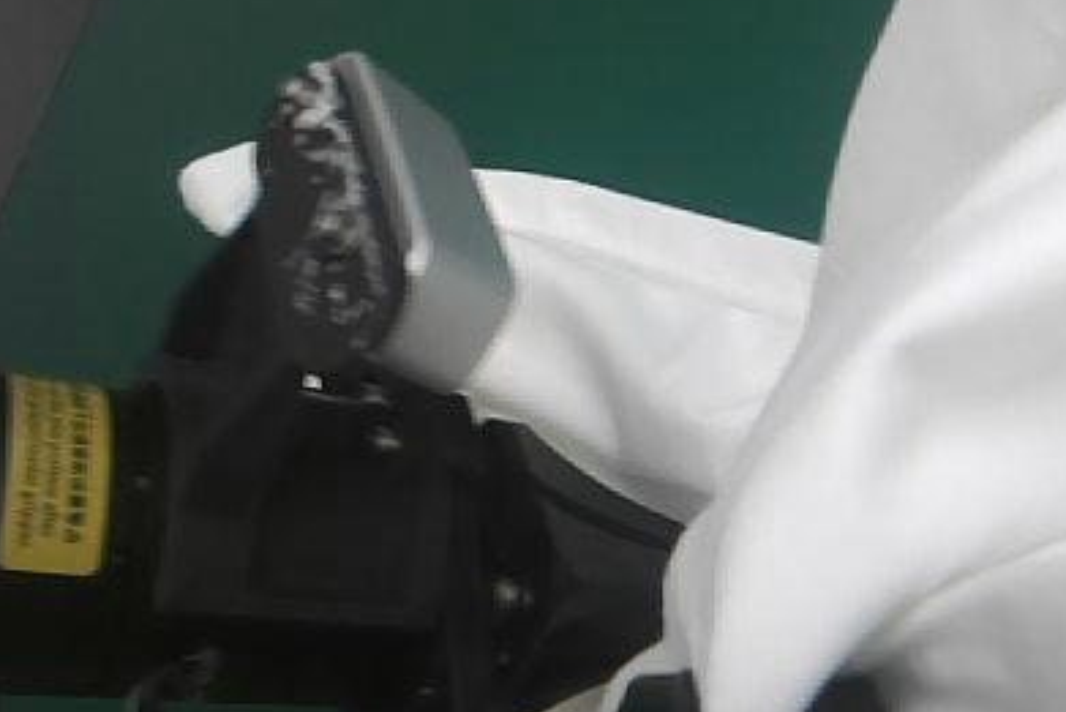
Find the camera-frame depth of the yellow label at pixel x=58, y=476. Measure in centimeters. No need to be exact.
22cm

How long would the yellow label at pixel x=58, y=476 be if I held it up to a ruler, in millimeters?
33mm

